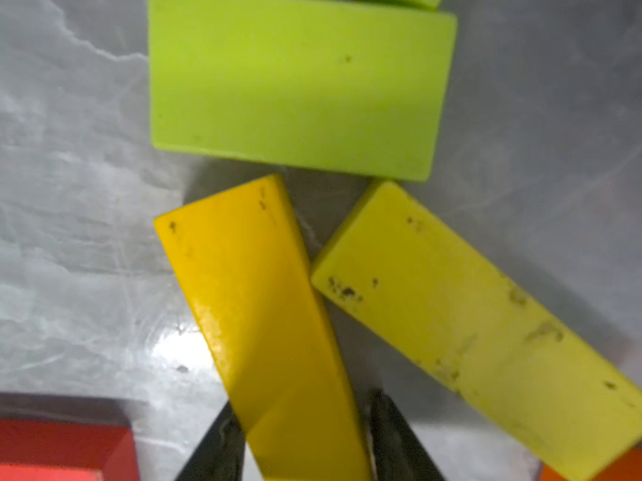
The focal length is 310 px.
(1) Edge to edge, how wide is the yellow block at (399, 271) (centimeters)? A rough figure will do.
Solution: about 3 cm
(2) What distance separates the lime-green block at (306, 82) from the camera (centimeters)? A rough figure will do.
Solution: about 6 cm
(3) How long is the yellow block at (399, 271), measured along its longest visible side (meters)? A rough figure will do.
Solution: about 0.09 m
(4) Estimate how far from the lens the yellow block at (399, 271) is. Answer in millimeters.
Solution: about 71 mm
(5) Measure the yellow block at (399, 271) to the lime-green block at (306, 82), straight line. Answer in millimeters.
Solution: about 43 mm
